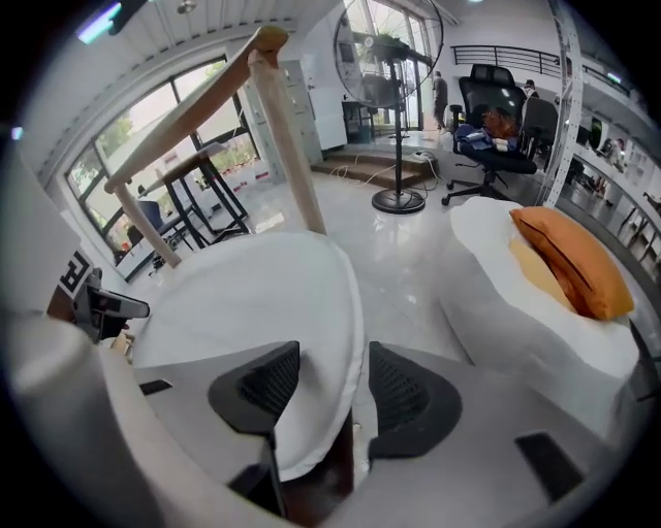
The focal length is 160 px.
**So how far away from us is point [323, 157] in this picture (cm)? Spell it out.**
two hundred ninety-eight centimetres

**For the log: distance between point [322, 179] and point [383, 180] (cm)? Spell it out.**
one hundred ten centimetres

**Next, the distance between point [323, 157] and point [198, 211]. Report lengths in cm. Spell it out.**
two hundred sixty-five centimetres

